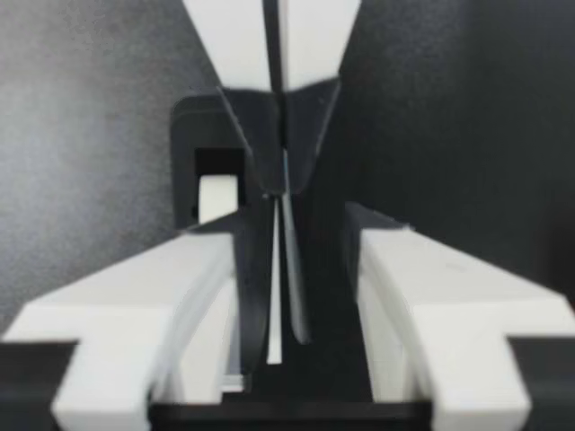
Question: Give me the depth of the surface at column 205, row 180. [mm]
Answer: 311 mm.

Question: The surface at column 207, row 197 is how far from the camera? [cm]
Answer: 30.6 cm.

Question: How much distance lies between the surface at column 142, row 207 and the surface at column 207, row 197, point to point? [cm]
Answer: 6.8 cm.

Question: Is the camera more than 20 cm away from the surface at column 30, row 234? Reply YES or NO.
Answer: YES.

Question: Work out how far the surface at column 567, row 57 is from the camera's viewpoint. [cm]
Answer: 35.4 cm.

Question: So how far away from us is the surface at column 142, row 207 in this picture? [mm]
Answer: 356 mm.

